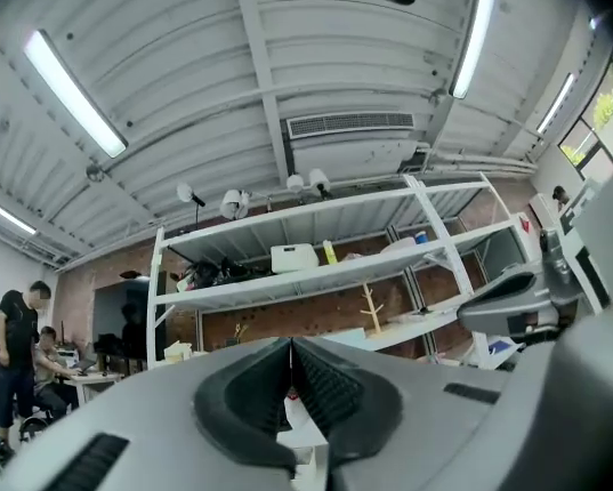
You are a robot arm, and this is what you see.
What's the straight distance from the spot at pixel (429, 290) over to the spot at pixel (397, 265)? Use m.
0.627 m

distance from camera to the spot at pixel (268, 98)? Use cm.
107.9 cm

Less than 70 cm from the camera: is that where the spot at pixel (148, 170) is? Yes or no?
No

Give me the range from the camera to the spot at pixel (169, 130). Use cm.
114.1 cm

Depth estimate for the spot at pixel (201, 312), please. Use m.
1.361 m

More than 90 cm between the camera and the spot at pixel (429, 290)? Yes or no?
Yes

